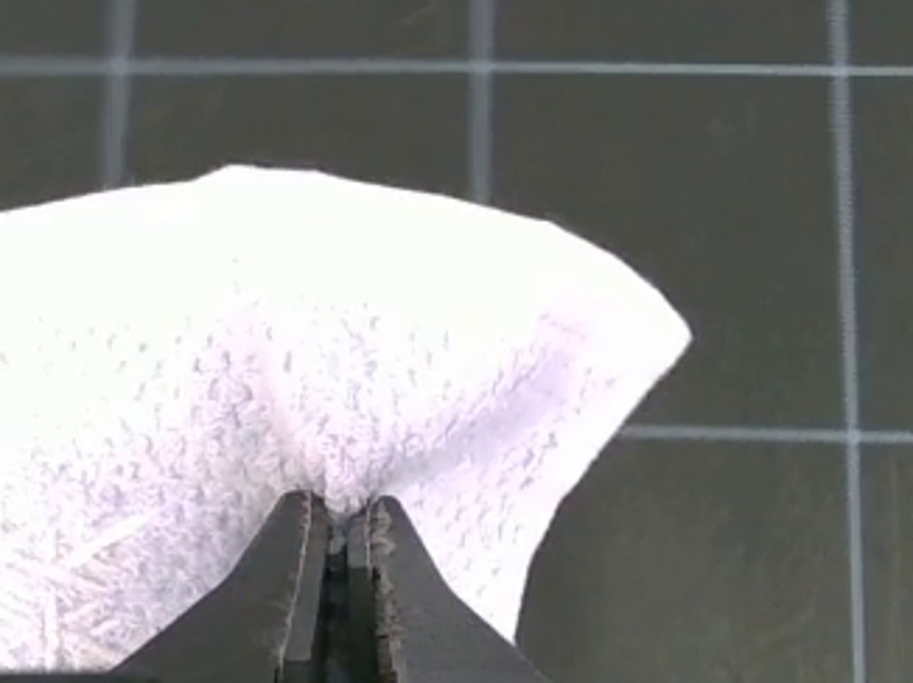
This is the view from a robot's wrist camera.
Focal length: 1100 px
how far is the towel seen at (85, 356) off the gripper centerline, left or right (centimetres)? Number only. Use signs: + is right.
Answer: -4.0
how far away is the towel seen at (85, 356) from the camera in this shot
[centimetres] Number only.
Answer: 17.0
